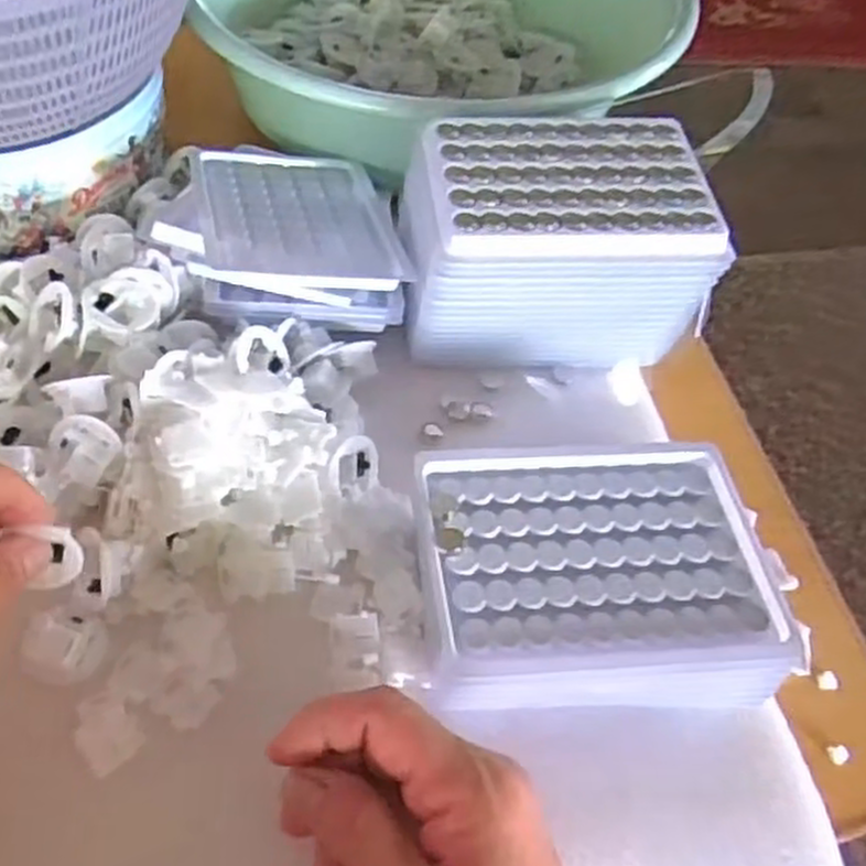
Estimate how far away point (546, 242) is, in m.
0.382
